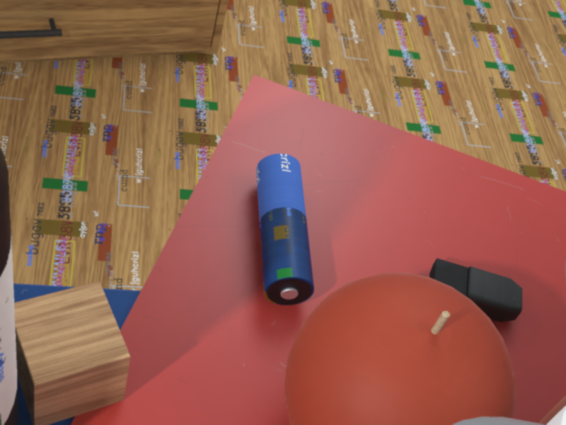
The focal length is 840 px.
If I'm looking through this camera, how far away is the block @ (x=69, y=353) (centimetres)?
29
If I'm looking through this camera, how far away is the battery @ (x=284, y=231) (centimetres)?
36
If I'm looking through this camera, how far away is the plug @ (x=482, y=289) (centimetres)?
37
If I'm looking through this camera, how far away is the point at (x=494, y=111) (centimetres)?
152
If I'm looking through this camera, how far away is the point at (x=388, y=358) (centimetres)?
27
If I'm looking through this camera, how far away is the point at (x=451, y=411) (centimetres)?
26
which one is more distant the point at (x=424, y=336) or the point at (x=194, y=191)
point at (x=194, y=191)
